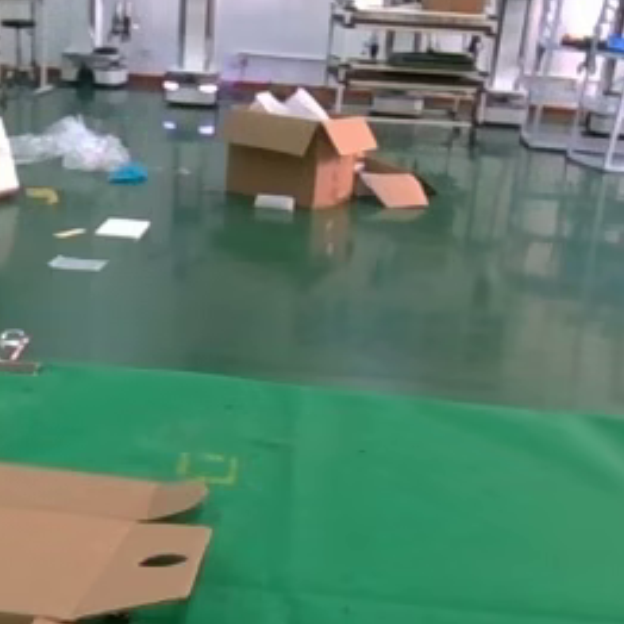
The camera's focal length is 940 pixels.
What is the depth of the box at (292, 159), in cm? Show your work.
Actual size: about 54.1 cm
Endpoints: (229, 155), (353, 164)
Size in the image = sqrt((353 - 229)^2 + (164 - 155)^2) = 124 px
Depth = focal length * actual size / size in the image = 940 * 54.1 / 124 = 410.1 cm
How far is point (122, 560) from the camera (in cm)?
46.9
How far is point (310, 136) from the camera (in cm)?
387.1
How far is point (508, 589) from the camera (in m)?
0.523
